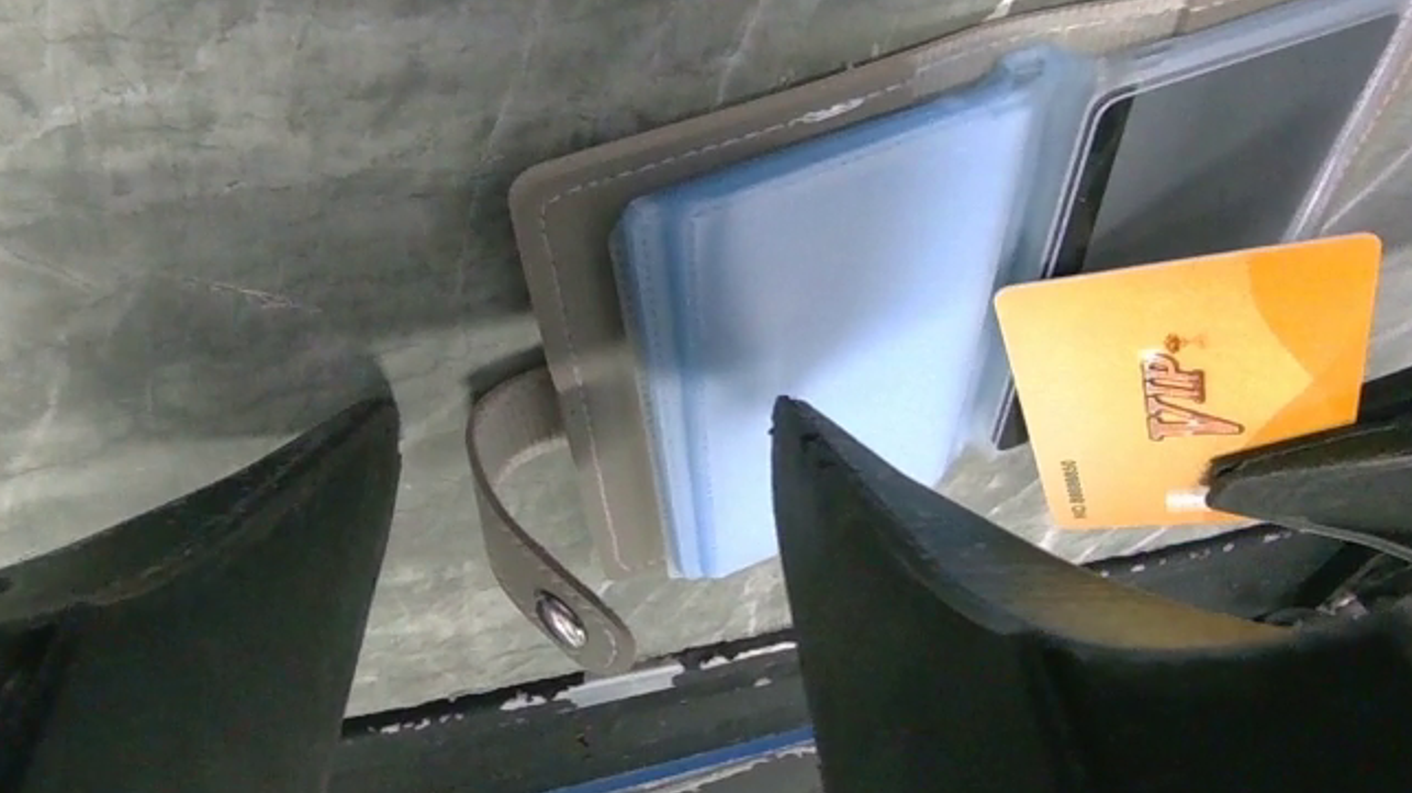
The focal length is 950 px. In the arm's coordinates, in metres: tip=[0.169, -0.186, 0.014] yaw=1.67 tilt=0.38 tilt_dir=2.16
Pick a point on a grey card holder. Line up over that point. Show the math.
Grey card holder: at (569, 400)
Where the gripper would land: (561, 375)
Gap right in the image: about 0.002 m
Gap up in the image: about -0.008 m
Image right, in the arm's axes = (cos(yaw), sin(yaw)) = (cos(1.67), sin(1.67)) = (-0.099, 0.995)
Image up, in the arm's axes = (-sin(yaw), cos(yaw)) = (-0.995, -0.099)
Move = gap right * image right + gap up * image up = 0.002 * (-0.099, 0.995) + (-0.008) * (-0.995, -0.099) = (0.008, 0.003) m
New position = tip + move = (0.169, -0.186) + (0.008, 0.003) = (0.177, -0.183) m
Distance to move = sqrt(0.008^2 + 0.003^2) = 0.009 m
Lined up already (within 0.02 m)? 0.009 < 0.02, so yes
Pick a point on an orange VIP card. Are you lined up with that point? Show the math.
Orange VIP card: at (1184, 361)
Where the gripper would land: (561, 375)
Gap right in the image: about 0.107 m
Gap up in the image: about -0.005 m
Image right, in the arm's axes = (cos(yaw), sin(yaw)) = (cos(1.67), sin(1.67)) = (-0.099, 0.995)
Image up, in the arm's axes = (-sin(yaw), cos(yaw)) = (-0.995, -0.099)
Move = gap right * image right + gap up * image up = 0.107 * (-0.099, 0.995) + (-0.005) * (-0.995, -0.099) = (-0.006, 0.107) m
New position = tip + move = (0.169, -0.186) + (-0.006, 0.107) = (0.163, -0.079) m
Distance to move = sqrt((-0.006)^2 + 0.107^2) = 0.107 m
Lined up (within 0.02 m)? 0.107 >= 0.02, so no
